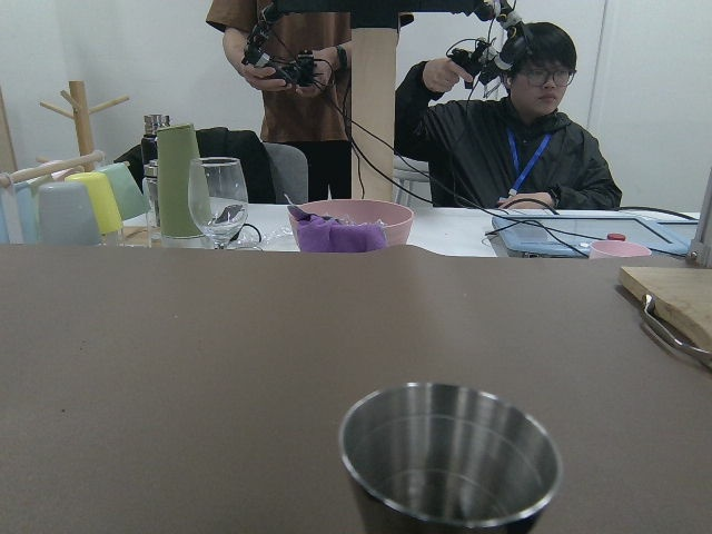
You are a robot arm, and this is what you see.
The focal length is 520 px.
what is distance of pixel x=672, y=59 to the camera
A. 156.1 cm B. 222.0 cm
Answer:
B
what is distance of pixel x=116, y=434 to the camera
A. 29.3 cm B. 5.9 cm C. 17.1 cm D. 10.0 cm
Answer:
A
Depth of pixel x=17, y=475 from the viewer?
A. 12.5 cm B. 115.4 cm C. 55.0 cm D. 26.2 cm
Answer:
D
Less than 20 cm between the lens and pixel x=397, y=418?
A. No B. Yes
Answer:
B
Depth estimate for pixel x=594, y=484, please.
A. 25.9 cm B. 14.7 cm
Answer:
A
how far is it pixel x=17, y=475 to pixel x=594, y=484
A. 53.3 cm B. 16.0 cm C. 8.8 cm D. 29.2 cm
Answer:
D
